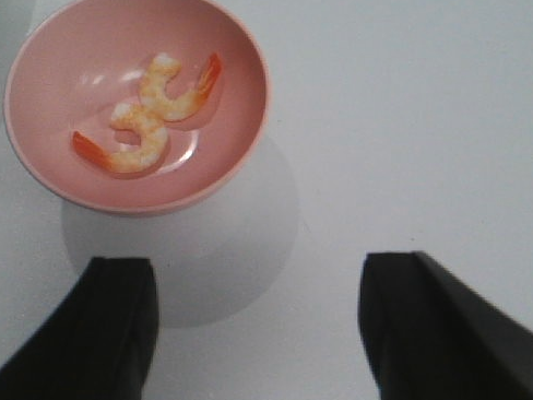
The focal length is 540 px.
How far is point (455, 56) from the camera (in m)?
0.369
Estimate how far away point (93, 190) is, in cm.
29.2
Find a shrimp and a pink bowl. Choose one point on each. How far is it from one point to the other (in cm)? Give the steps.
Shrimp: pixel (165, 67), depth: about 32.7 cm
Pink bowl: pixel (78, 67), depth: about 31.1 cm
Difference in the image plane: about 4.8 cm
Depth difference = 32.7 - 31.1 = 1.6 cm
Distance = sqrt(difference in the image plane^2 + depth difference^2) = sqrt(4.8^2 + 1.6^2) = 5.1 cm
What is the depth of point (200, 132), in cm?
32.1
